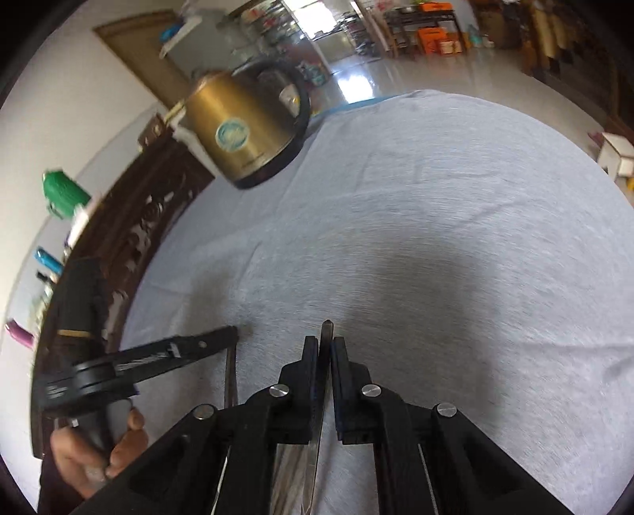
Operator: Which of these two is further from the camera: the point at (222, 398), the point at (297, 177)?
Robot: the point at (297, 177)
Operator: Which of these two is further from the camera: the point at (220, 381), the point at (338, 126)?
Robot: the point at (338, 126)
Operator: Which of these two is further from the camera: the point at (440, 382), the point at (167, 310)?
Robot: the point at (167, 310)
